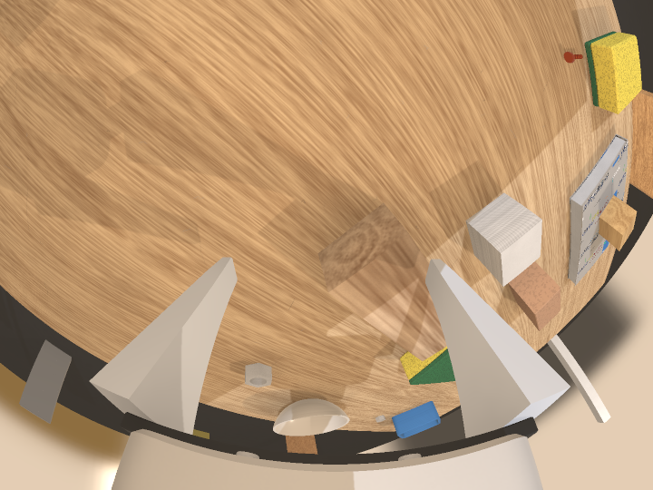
**what depth is the bowl seen at (311, 423) at
A. 0.310 metres
B. 0.164 metres
C. 0.087 metres**
A

**For the box seen at (536, 295) and the cube seen at (505, 238), which is farther from the camera?
A. the cube
B. the box**
B

**Who's closer to the camera, the book seen at (593, 206) or the tray seen at (416, 420)?
A. the book
B. the tray**
A

**What's the range from the camera to the block seen at (384, 281)?
A. 0.065 metres
B. 0.015 metres
C. 0.031 metres
D. 0.135 metres**
D

